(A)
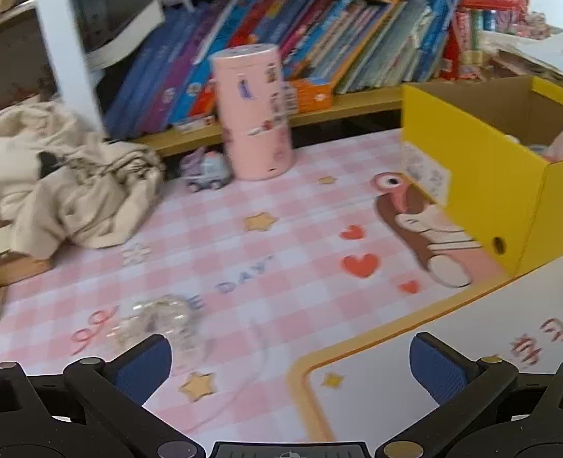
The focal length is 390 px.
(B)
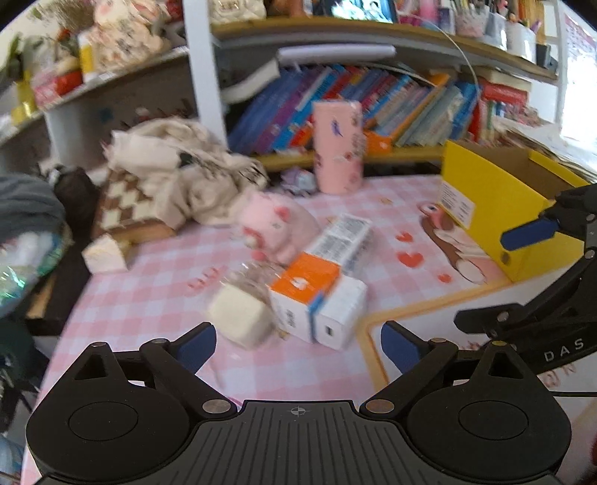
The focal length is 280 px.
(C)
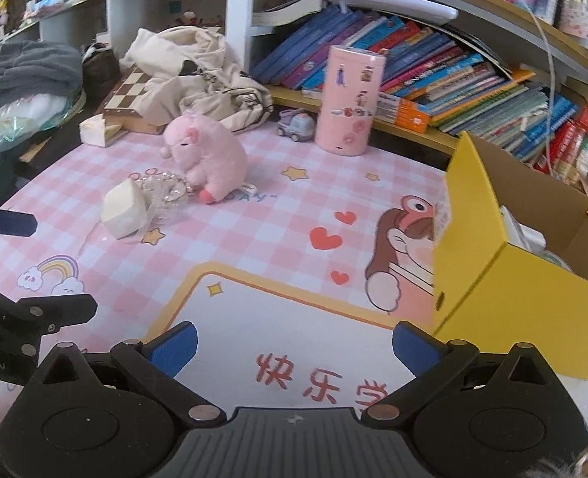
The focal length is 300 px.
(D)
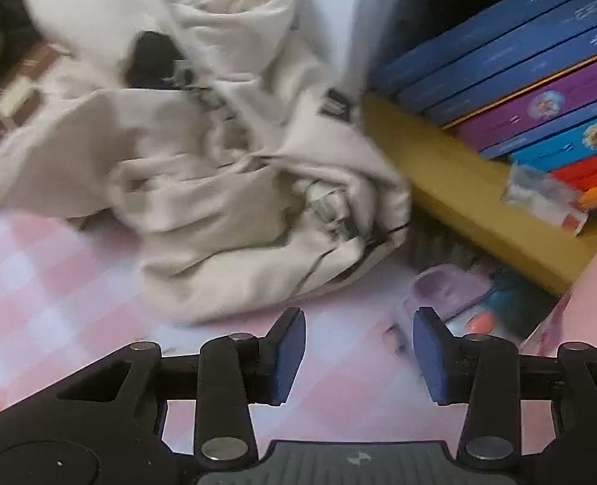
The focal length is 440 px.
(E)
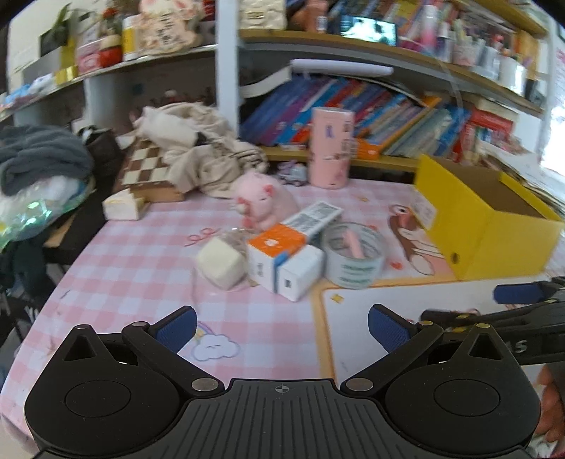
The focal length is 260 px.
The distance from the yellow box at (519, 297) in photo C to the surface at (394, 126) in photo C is thirty-nine centimetres.
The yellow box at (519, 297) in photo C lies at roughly seventeen centimetres from the camera.
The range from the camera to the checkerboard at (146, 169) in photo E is forty-five centimetres.
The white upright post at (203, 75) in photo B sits thirty-eight centimetres from the camera.
